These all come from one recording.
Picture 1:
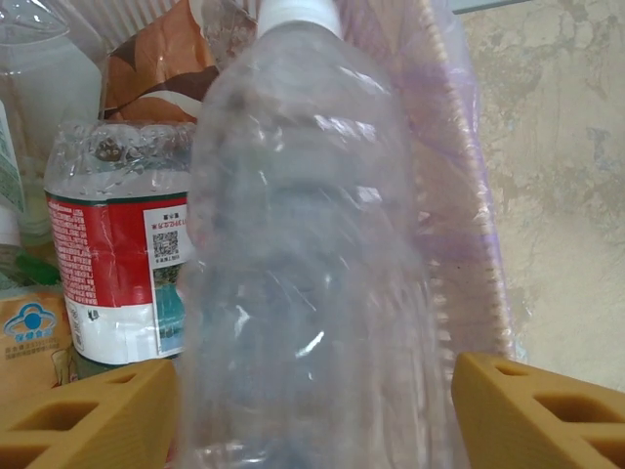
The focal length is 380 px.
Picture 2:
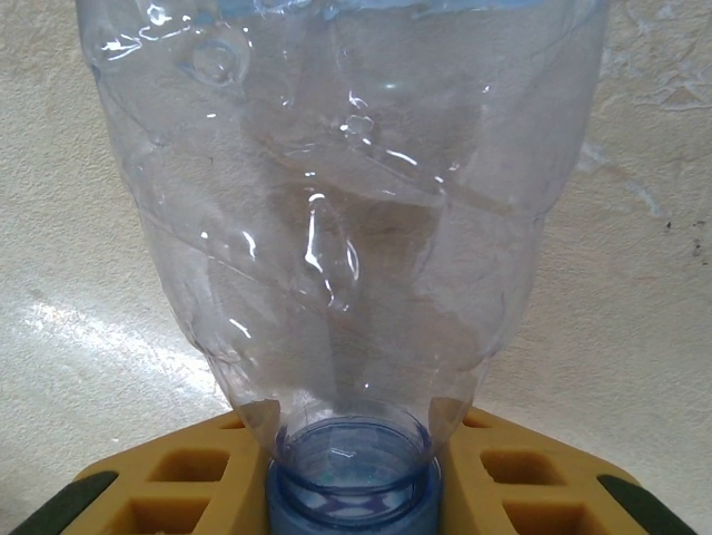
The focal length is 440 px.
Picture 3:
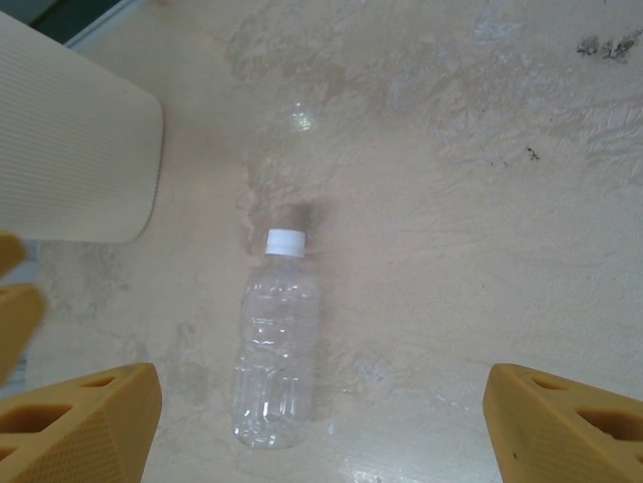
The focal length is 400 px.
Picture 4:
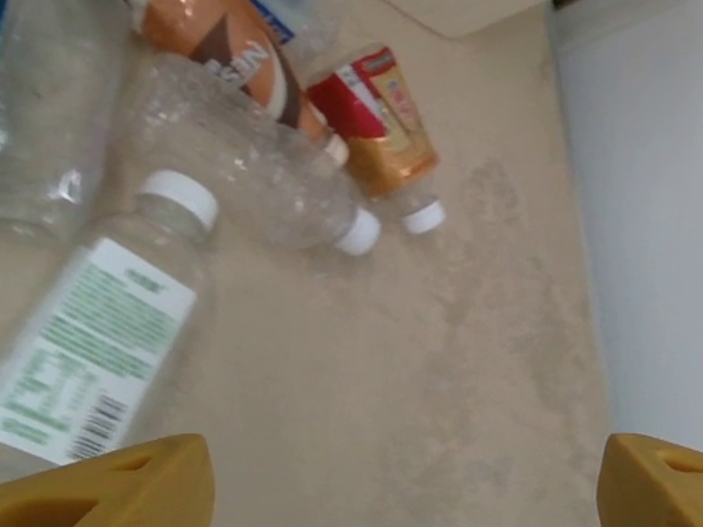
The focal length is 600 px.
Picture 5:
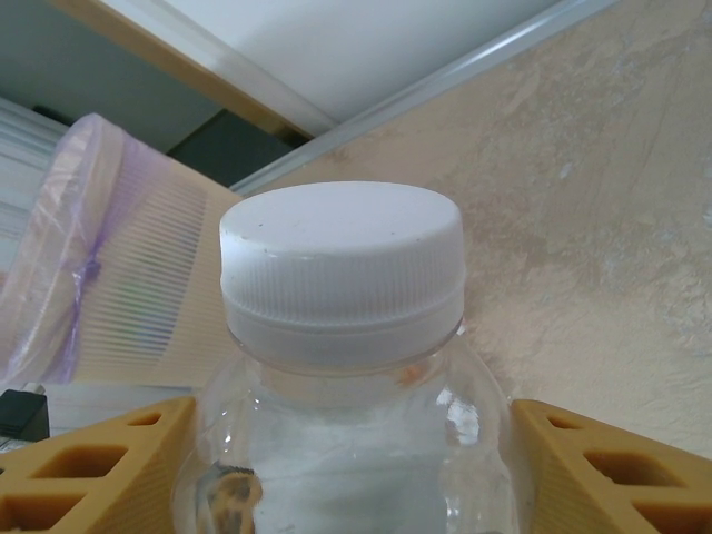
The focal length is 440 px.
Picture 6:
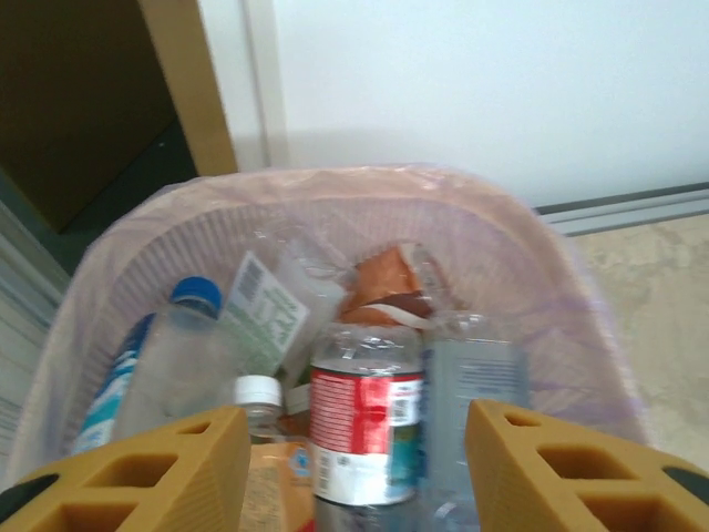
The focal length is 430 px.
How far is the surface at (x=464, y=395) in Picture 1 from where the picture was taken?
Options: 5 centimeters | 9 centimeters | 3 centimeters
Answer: 9 centimeters
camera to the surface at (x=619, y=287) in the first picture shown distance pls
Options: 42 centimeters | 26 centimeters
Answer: 42 centimeters
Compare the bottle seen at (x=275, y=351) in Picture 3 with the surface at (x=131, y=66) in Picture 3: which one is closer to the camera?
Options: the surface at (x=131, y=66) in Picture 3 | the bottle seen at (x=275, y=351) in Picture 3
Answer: the bottle seen at (x=275, y=351) in Picture 3
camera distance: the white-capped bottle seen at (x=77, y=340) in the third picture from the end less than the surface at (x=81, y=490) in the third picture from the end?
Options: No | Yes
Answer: No
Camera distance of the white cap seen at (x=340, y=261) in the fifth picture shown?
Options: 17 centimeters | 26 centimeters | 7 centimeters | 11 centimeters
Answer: 7 centimeters
